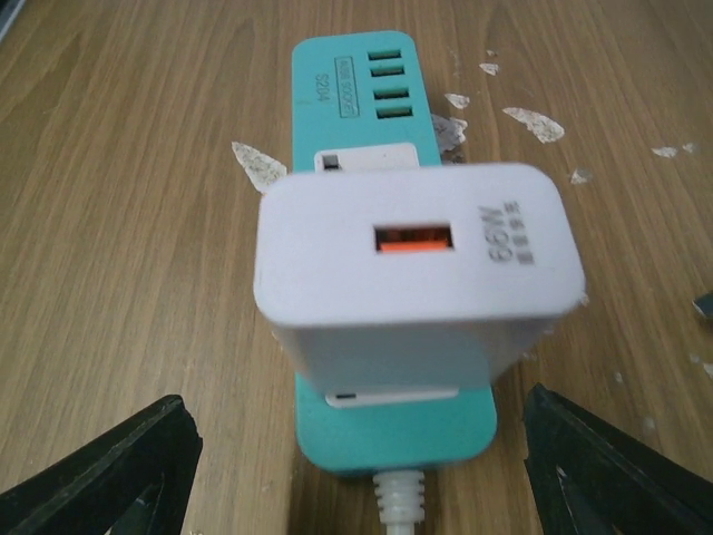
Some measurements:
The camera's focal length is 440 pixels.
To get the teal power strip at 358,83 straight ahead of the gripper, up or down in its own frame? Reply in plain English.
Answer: For pointing at the teal power strip at 358,83, the required vertical shift in the gripper's frame is up.
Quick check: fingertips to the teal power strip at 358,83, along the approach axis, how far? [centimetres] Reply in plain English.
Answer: Depth-wise, along the approach, the teal power strip at 358,83 lies in front of the fingers by 10.3 centimetres.
